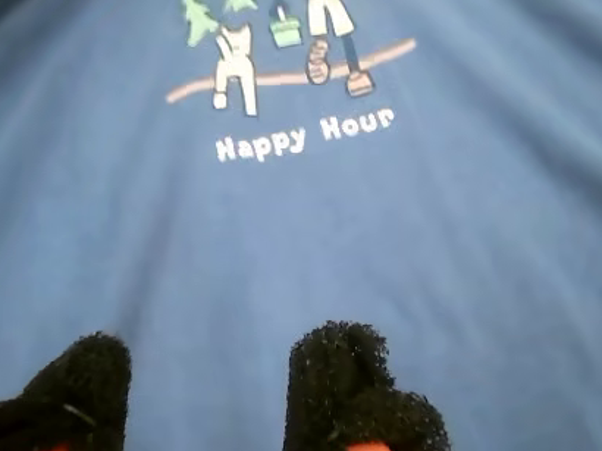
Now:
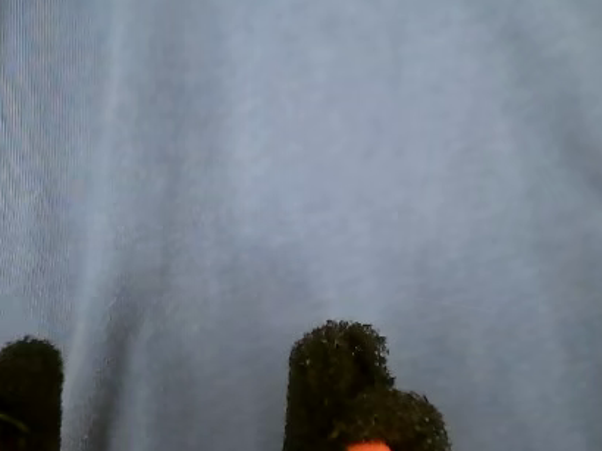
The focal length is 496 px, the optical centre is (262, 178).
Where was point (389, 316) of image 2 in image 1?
[261, 378]
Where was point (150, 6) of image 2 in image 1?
[116, 188]
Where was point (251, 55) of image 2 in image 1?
[178, 216]
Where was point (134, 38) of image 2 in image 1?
[106, 209]
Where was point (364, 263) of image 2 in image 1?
[246, 346]
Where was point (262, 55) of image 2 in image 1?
[184, 216]
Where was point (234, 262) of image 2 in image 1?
[166, 350]
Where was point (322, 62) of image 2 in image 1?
[220, 219]
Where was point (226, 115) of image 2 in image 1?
[162, 255]
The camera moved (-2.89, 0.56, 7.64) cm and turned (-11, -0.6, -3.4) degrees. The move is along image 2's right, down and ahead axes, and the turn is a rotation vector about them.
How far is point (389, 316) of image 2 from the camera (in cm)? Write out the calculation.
In image 1: (261, 378)
Lens distortion: small
With the camera's turn undone = (261, 378) rotated by (11, 0.6, 3.4) degrees = (258, 274)
Parallax in x = 258 - 389 = -131 px
Pixels from centre = 258 - 262 = -4 px
Depth = (focal length * move right - pixels from centre * move ahead) / parallax = (496 * (-2.89) - (-4) * 7.64) / (-131) = (-1433.44 - (-30.56)) / (-131) = -1402.88 / (-131) = 10.7 cm
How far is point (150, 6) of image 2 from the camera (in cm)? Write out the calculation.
In image 1: (116, 188)
Lens distortion: small
With the camera's turn undone = (116, 188) rotated by (11, 0.6, 3.4) degrees = (122, 83)
Parallax in y = 83 - 6 = 77 px
Pixels from centre = 83 - 178 = -95 px
Depth = (focal length * move down - pixels from centre * move ahead) / parallax = (496 * 0.56 - (-95) * 7.64) / 77 = (277.76 - (-725.8)) / 77 = 1003.56 / 77 = 13.0 cm
